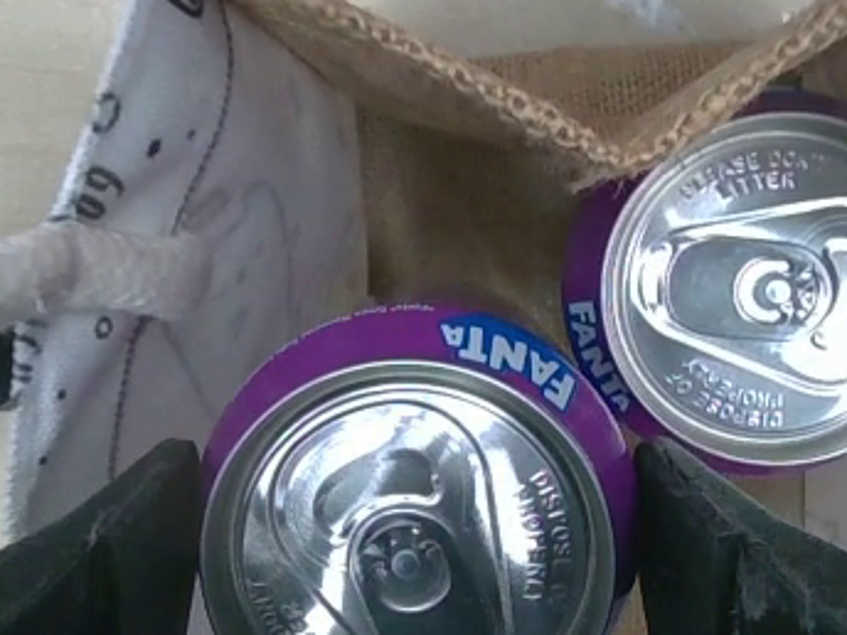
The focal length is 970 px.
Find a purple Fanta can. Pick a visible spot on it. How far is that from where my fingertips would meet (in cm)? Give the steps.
Where the fingertips would meet: pixel (420, 458), depth: about 15.0 cm
Purple Fanta can: pixel (419, 574), depth: about 12.3 cm
Forward = object depth - fingertip depth = 12.3 - 15.0 = -2.7 cm
Right of the fingertips: about 0.0 cm
Down from the fingertips: about 1.2 cm
Total distance = sqrt(forward^2 + right^2 + down^2) = sqrt((-2.7)^2 + 0.0^2 + 1.2^2) = 3.0 cm
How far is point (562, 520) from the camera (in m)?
0.122
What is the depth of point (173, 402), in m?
0.146
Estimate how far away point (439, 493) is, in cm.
12.2
